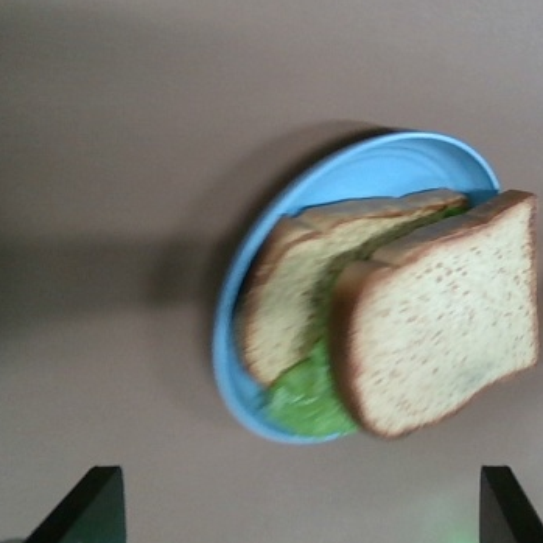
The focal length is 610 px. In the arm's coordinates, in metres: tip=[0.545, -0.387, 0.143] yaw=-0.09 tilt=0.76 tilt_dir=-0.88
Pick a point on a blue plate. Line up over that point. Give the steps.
Blue plate: pixel (397, 164)
Going straight down, the gripper lands at: (129, 236)
Offset right in the picture ≈ 0.143 m
Offset up in the picture ≈ -0.002 m
Picture right, in the arm's axes = (cos(yaw), sin(yaw)) = (cos(-0.09), sin(-0.09)) = (0.996, -0.090)
Picture up, in the arm's axes = (-sin(yaw), cos(yaw)) = (0.090, 0.996)
Move = offset right × picture right + offset up × picture up = 0.143 × (0.996, -0.090) + (-0.002) × (0.090, 0.996) = (0.142, -0.015) m
Goal = tip + move = (0.545, -0.387) + (0.142, -0.015) = (0.687, -0.402) m
Distance to move = √(0.142² + (-0.015)²) = 0.143 m
Lined up to begin with (within 0.02 m)? 0.143 ≥ 0.02, so no
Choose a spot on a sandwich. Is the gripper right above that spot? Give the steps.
Sandwich: pixel (388, 308)
Going straight down, the gripper lands at: (129, 236)
Offset right in the picture ≈ 0.093 m
Offset up in the picture ≈ -0.041 m
Picture right, in the arm's axes = (cos(yaw), sin(yaw)) = (cos(-0.09), sin(-0.09)) = (0.996, -0.090)
Picture up, in the arm's axes = (-sin(yaw), cos(yaw)) = (0.090, 0.996)
Move = offset right × picture right + offset up × picture up = 0.093 × (0.996, -0.090) + (-0.041) × (0.090, 0.996) = (0.089, -0.049) m
Goal = tip + move = (0.545, -0.387) + (0.089, -0.049) = (0.634, -0.436) m
Distance to move = √(0.089² + (-0.049)²) = 0.102 m
Lined up (within 0.02 m)? 0.102 ≥ 0.02, so no
